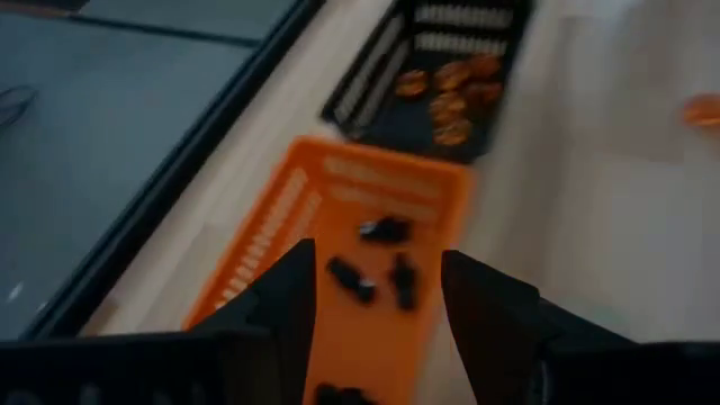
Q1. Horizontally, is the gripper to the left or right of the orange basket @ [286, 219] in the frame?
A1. right

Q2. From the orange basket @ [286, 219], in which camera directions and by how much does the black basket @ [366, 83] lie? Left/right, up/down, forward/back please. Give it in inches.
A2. right 2.0 inches, up 4.1 inches, forward 1.9 inches

